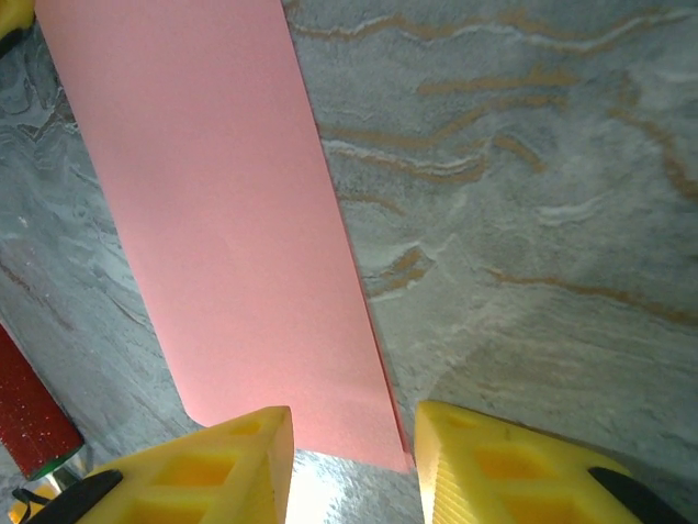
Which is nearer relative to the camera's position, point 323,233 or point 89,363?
point 323,233

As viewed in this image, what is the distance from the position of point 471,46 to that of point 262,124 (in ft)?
0.154

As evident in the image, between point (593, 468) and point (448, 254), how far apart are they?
39 mm

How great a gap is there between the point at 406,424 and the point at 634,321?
0.055 meters

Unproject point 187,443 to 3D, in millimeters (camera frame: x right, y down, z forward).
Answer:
(-28, 31, 73)

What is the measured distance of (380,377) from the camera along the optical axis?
97mm

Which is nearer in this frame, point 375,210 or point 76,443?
point 375,210

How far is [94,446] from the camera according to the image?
314 mm

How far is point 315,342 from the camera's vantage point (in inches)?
4.21

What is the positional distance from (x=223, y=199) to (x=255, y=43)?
0.039 meters

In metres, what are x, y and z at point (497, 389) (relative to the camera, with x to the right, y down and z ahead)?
(0.028, 0.024, 0.079)

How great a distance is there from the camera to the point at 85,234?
175 millimetres

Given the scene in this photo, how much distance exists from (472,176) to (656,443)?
0.050m

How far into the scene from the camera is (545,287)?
2.62 inches

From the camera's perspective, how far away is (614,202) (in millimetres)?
57

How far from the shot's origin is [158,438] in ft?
0.703

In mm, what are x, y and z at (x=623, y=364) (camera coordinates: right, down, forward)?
(41, 15, 64)

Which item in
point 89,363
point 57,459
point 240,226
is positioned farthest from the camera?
point 57,459

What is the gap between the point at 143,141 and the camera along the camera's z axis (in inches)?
4.82

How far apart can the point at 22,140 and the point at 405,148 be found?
0.185 meters

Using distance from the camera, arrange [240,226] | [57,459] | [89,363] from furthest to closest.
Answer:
[57,459] → [89,363] → [240,226]

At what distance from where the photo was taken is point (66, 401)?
314 mm

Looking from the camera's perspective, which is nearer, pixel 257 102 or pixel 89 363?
pixel 257 102
